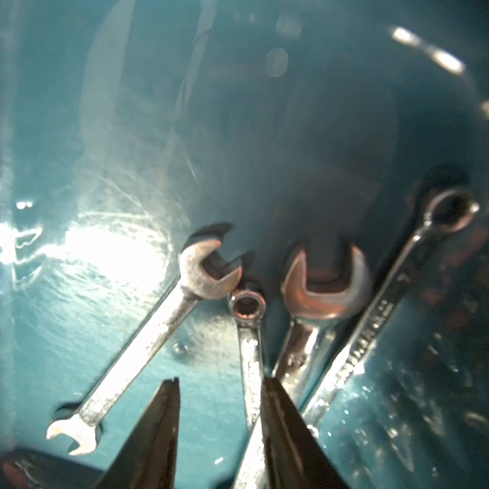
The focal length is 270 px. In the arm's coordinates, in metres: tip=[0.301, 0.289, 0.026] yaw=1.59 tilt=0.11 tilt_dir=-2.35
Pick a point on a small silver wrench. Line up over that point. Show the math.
Small silver wrench: at (197, 286)
Where the gripper would land: (220, 368)
Gap right in the picture ≈ -0.008 m
Gap up in the picture ≈ 0.035 m
Picture right, in the arm's axes = (cos(yaw), sin(yaw)) = (cos(1.59), sin(1.59)) = (-0.019, 1.000)
Picture up, in the arm's axes = (-sin(yaw), cos(yaw)) = (-1.000, -0.019)
Move = gap right × picture right + gap up × picture up = -0.008 × (-0.019, 1.000) + 0.035 × (-1.000, -0.019) = (-0.035, -0.009) m
Target = tip + move = (0.301, 0.289) + (-0.035, -0.009) = (0.266, 0.280) m
Distance to move = √((-0.035)² + (-0.009)²) = 0.036 m
Lined up before moving (within 0.02 m)? 0.036 ≥ 0.02, so no
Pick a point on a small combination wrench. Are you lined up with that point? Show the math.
Small combination wrench: at (450, 211)
Where the gripper would land: (220, 368)
Gap right in the picture ≈ 0.062 m
Gap up in the picture ≈ 0.062 m
Picture right, in the arm's axes = (cos(yaw), sin(yaw)) = (cos(1.59), sin(1.59)) = (-0.019, 1.000)
Picture up, in the arm's axes = (-sin(yaw), cos(yaw)) = (-1.000, -0.019)
Move = gap right × picture right + gap up × picture up = 0.062 × (-0.019, 1.000) + 0.062 × (-1.000, -0.019) = (-0.063, 0.061) m
Target = tip + move = (0.301, 0.289) + (-0.063, 0.061) = (0.238, 0.350) m
Distance to move = √((-0.063)² + 0.061²) = 0.088 m
Lined up (within 0.02 m)? 0.088 ≥ 0.02, so no
